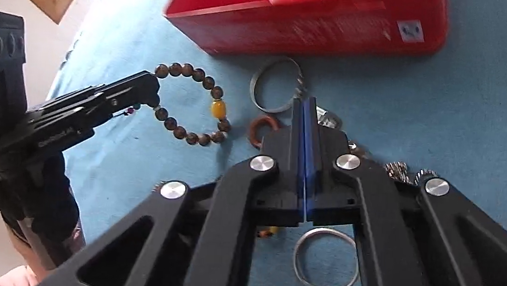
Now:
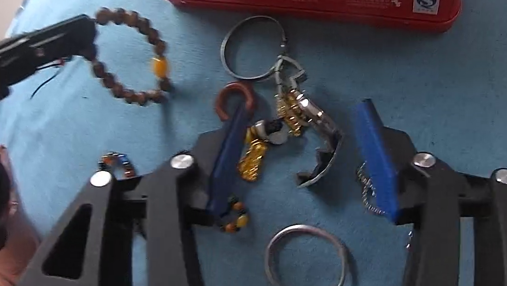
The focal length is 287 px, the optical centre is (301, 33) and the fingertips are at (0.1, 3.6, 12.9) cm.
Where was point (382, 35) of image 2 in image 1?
[382, 63]
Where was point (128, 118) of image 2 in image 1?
[180, 153]
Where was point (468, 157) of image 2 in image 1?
[464, 162]
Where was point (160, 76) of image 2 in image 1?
[219, 118]
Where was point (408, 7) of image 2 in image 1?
[397, 37]
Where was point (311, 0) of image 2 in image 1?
[318, 41]
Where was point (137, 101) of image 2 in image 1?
[199, 141]
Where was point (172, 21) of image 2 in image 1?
[209, 68]
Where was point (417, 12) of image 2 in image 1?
[405, 40]
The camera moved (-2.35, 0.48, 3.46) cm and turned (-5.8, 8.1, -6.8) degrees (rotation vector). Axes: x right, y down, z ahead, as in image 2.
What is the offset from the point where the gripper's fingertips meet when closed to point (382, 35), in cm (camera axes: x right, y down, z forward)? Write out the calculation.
Match in image 1: (382, 63)
Lens distortion: small
Corrected for the turn = (382, 63) rotated by (5.8, -8.1, 6.8) degrees = (337, 40)
Disparity in x = 337 − 382 = -45 px
Pixels from centre = 337 − 301 = 36 px
Depth = (focal length × move right − pixels from centre × move ahead) ÷ disparity = (287 × (-2.35) − 36 × 3.46) ÷ (-45) = (-674.45 − 124.56) ÷ (-45) = -799.01 ÷ (-45) = 17.8 cm
Right of the camera = (x − centre x) × depth ÷ focal length = (382 − 301) × 17.8 ÷ 287 = 5.0 cm
Down from the camera = (y − centre y) × depth ÷ focal length = (35 − 33) × 17.8 ÷ 287 = 0.1 cm
Offset = (right, down, depth) − fingertips = (5.0, 0.1, 17.8) − (0.1, 3.6, 12.9) = (4.9, -3.5, 4.9) cm
Between the fingers? no
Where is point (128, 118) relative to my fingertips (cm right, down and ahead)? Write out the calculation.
Match in image 1: (180, 153)
Lens distortion: too large to triangulate
Estimated depth ≈ 20.1 cm
Right of the camera ≈ -14.5 cm
Down from the camera ≈ 7.1 cm
Offset = (right, down, depth) − fingertips = (-14.5, 7.1, 20.1) − (0.1, 3.6, 12.9) = (-14.6, 3.5, 7.2) cm
Between the fingers? no
